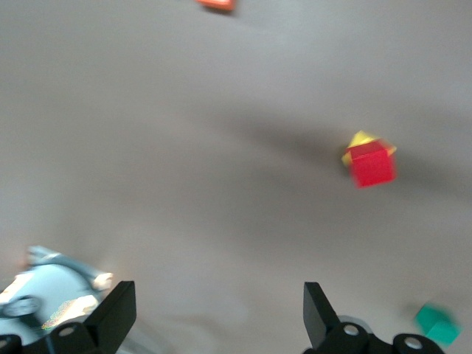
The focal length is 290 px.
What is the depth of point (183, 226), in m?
0.592
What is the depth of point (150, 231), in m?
0.609
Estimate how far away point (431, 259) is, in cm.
54.1
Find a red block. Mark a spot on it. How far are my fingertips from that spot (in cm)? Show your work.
Where the fingertips would meet: pixel (220, 288), depth ≈ 16.4 cm
Red block: pixel (372, 166), depth ≈ 39.2 cm
Forward = object depth - fingertip depth = 39.2 - 16.4 = 22.8 cm
Right of the fingertips ≈ 19.5 cm
Down from the fingertips ≈ -8.1 cm
Total distance = √(forward² + right² + down²) = √(22.8² + 19.5² + (-8.1)²) = 31.1 cm
